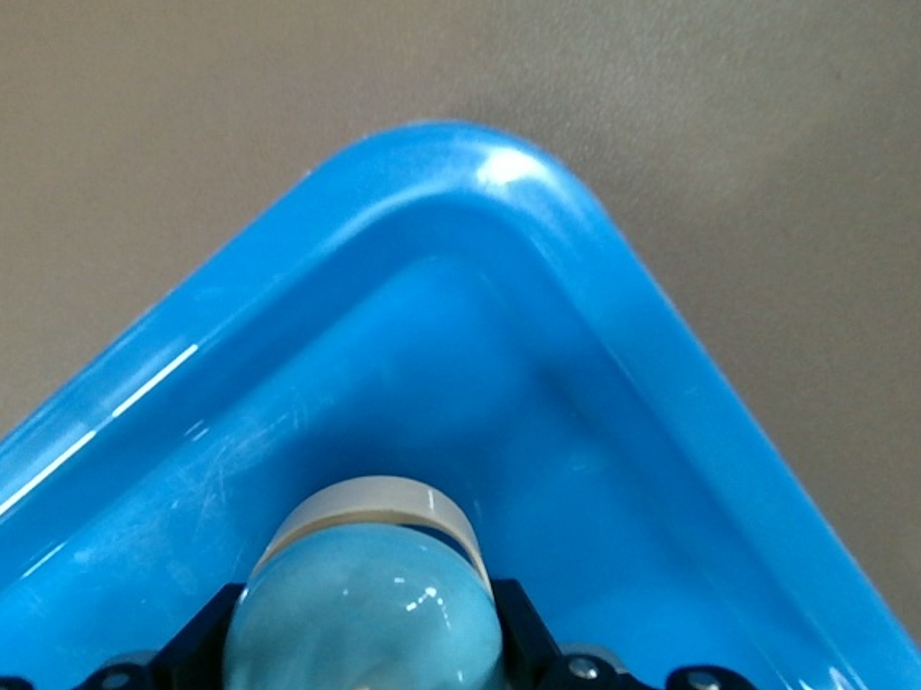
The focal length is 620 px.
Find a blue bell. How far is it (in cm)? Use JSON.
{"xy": [366, 625], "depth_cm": 11.2}
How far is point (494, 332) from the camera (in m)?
0.15
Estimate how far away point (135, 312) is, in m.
0.16
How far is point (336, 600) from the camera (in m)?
0.11
